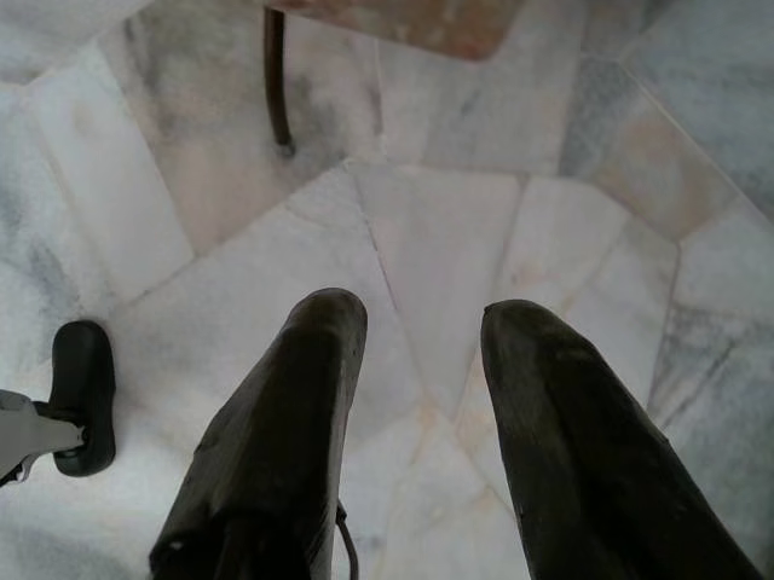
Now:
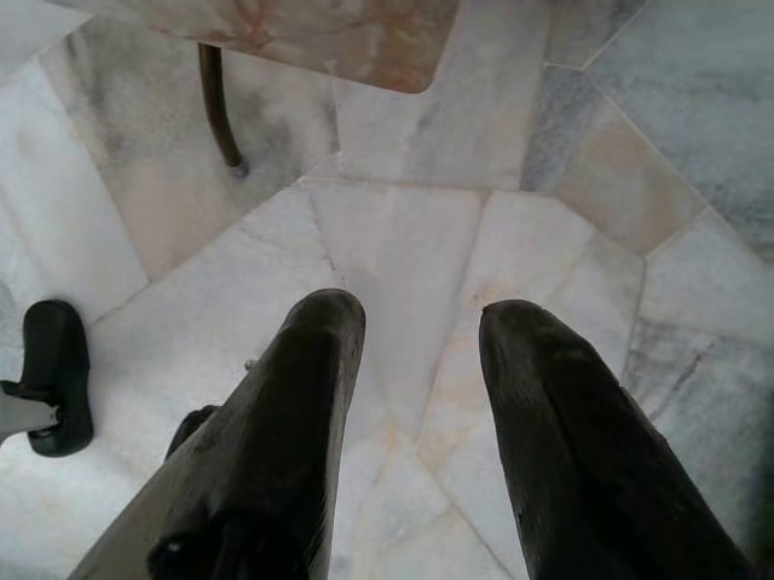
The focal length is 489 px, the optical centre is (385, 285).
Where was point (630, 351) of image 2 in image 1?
[665, 335]
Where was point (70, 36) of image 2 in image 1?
[129, 20]
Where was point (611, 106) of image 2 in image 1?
[646, 97]
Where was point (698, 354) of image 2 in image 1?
[732, 340]
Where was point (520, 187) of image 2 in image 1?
[558, 173]
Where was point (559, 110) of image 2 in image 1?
[596, 99]
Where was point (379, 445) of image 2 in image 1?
[416, 424]
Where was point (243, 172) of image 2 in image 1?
[291, 151]
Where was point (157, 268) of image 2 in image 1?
[204, 244]
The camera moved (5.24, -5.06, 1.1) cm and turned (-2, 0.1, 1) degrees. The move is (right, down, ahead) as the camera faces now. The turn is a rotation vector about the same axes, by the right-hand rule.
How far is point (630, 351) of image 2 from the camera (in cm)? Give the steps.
Match in image 1: (665, 335)
Lens distortion: small
Corrected for the turn = (665, 335) rotated by (2, -0.1, -1) degrees = (664, 313)
Disparity in y = 313 − 351 = -38 px
Pixels from centre = 313 − 285 = 28 px
Depth = (focal length × move down − pixels from centre × move ahead) / disparity = (489 × (-5.06) − 28 × 1.1) / (-38) = (-2474.34 − 30.8) / (-38) = -2505.14 / (-38) = 65.9 cm
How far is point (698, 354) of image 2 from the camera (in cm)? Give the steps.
Match in image 1: (732, 340)
Lens distortion: small
Corrected for the turn = (732, 340) rotated by (2, -0.1, -1) degrees = (730, 317)
Disparity in y = 317 − 354 = -37 px
Pixels from centre = 317 − 285 = 32 px
Depth = (focal length × move down − pixels from centre × move ahead) / disparity = (489 × (-5.06) − 32 × 1.1) / (-37) = (-2474.34 − 35.2) / (-37) = -2509.54 / (-37) = 67.8 cm
